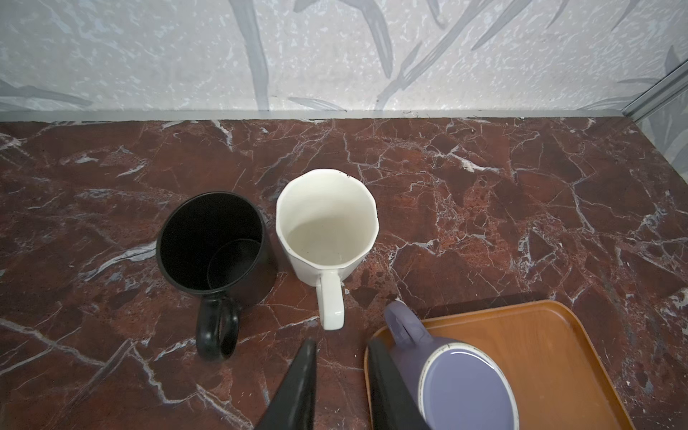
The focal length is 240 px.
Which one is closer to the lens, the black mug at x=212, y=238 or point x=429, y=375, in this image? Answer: point x=429, y=375
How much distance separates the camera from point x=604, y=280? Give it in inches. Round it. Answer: Maybe 13 in.
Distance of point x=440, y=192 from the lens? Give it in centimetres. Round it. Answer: Somewhere near 36 cm.
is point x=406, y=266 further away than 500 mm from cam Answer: No
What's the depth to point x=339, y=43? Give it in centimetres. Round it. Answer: That's 35 cm.
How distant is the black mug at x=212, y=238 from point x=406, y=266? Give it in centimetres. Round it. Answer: I'd say 23 cm.
